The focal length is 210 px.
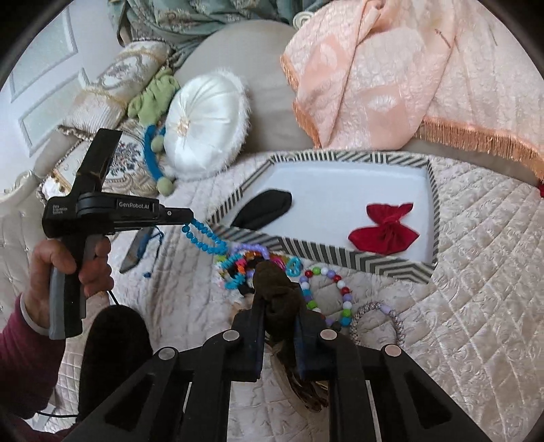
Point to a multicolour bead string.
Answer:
[343,292]

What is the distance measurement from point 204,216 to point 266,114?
0.370 meters

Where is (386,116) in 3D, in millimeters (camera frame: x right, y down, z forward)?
(232, -258, 331)

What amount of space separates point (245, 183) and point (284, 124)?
0.292m

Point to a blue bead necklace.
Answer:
(204, 238)

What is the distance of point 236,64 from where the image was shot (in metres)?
0.475

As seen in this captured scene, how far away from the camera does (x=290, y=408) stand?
139mm

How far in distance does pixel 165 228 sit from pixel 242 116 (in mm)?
359

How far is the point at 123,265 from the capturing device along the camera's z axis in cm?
41.2

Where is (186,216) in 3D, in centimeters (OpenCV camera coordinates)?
(-11.0, -3.2, 24.8)

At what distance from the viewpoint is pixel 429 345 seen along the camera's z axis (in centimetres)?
13.3

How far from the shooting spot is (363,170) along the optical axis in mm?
349

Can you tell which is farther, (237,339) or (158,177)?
(158,177)

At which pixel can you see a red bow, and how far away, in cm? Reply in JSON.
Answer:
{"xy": [384, 227], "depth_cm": 21.9}

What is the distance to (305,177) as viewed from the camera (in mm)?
394

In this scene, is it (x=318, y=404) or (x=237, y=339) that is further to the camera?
(x=318, y=404)

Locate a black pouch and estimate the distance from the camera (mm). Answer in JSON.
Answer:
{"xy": [263, 207], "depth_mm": 319}

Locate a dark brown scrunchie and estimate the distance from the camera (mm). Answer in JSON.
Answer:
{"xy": [275, 282], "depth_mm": 111}

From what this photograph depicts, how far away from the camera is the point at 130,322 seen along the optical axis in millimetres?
271

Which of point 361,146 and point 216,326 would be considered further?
point 361,146

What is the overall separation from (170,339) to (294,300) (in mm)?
228

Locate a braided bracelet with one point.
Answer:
(377,306)

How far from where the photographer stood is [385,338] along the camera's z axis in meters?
0.157
